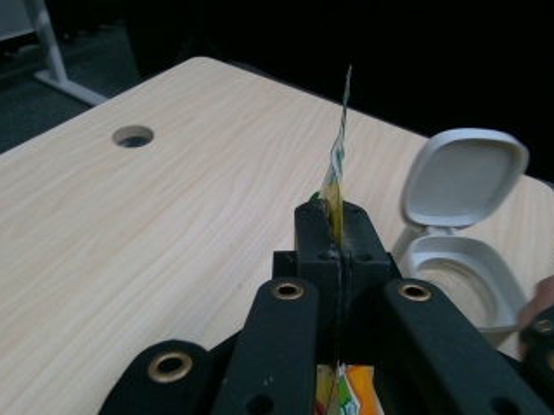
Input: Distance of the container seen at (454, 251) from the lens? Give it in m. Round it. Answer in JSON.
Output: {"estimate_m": 0.27}
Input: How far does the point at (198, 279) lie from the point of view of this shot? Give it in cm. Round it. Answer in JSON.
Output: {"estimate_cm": 34}
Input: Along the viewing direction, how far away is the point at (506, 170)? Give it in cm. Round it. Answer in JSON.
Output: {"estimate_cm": 25}
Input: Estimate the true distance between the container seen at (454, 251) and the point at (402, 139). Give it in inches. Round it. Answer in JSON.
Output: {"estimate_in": 12}
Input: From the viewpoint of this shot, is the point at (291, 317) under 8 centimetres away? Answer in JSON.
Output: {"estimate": true}
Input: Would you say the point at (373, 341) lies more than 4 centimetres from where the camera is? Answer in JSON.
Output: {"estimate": true}
